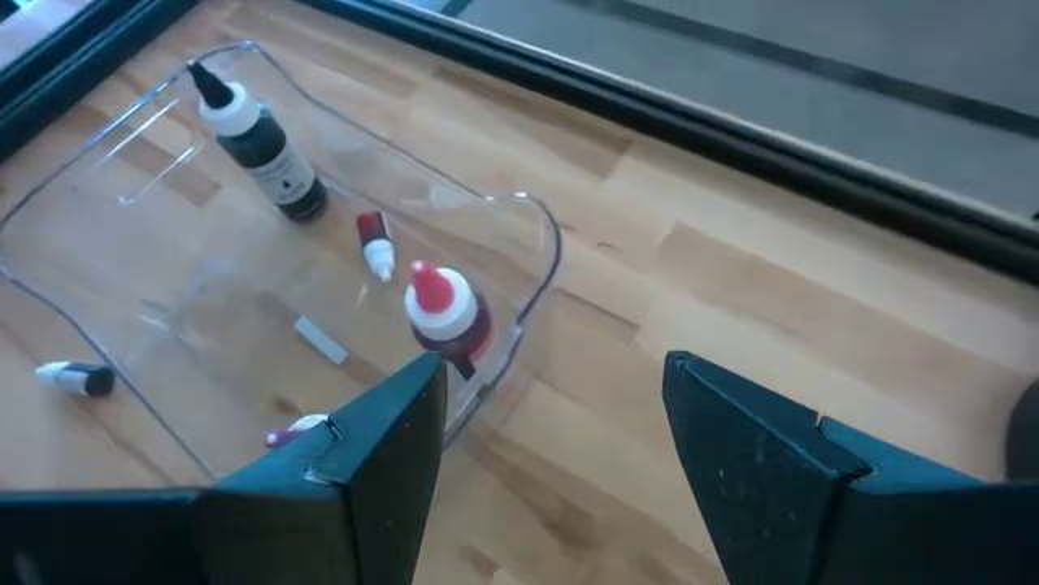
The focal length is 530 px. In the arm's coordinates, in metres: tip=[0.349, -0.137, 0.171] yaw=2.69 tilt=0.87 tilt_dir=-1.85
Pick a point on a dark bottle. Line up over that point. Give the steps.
Dark bottle: pixel (258, 147)
Where the gripper would land: (608, 495)
Error right in the picture ~ -0.184 m
Error up in the picture ~ 0.183 m
Picture right, in the arm's axes = (cos(yaw), sin(yaw)) = (cos(2.69), sin(2.69)) = (-0.900, 0.436)
Picture up, in the arm's axes = (-sin(yaw), cos(yaw)) = (-0.436, -0.900)
Move = error right * picture right + error up * picture up = -0.184 * (-0.900, 0.436) + 0.183 * (-0.436, -0.900) = (0.086, -0.245) m
Target = tip + move = (0.349, -0.137) + (0.086, -0.245) = (0.435, -0.382) m
Length of the move = sqrt(0.086**2 + (-0.245)**2) = 0.260 m
Lined up before moving (within 0.02 m)? 0.260 >= 0.02, so no
